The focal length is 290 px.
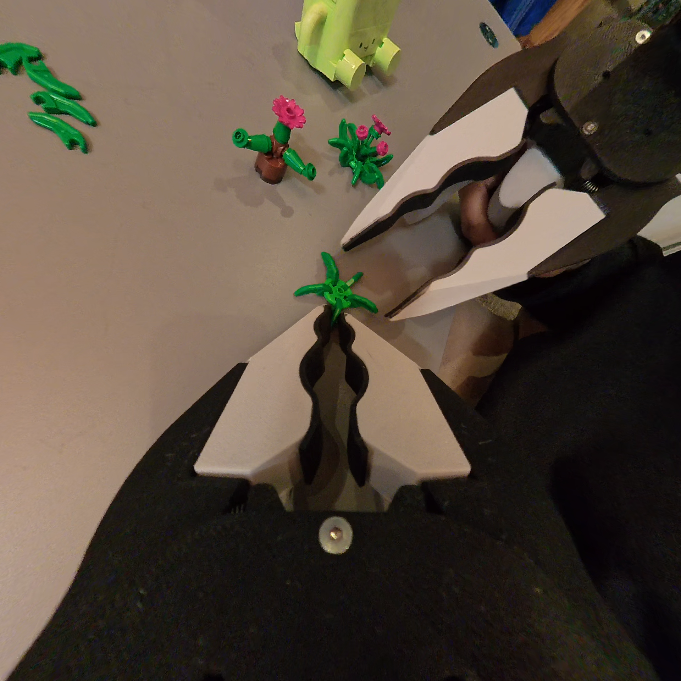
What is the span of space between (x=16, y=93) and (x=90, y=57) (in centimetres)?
3.7

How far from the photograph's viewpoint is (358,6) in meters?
0.162

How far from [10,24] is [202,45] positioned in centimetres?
7.8

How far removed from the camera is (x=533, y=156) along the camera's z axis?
0.143 meters

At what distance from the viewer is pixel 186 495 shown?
60 mm

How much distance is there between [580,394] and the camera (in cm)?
18.4

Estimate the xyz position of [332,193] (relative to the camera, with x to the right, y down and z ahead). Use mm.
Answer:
(-5, -91, 177)

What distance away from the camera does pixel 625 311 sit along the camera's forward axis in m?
0.200

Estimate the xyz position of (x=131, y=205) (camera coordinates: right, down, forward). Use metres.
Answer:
(-0.090, -0.058, 0.122)

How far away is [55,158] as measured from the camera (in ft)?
0.370

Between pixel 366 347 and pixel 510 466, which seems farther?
pixel 366 347

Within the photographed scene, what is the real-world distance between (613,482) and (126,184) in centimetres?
28.9

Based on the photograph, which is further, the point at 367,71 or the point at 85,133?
the point at 367,71

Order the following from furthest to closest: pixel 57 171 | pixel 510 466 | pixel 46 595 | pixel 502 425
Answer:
pixel 502 425, pixel 57 171, pixel 46 595, pixel 510 466

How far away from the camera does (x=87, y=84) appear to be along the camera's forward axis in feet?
0.407

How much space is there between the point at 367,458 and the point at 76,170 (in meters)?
0.156

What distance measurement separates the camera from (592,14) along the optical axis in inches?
100.57

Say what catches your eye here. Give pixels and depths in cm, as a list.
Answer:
- pink flower [274,147]: 14.0 cm
- grey table [129,258]: 11.7 cm
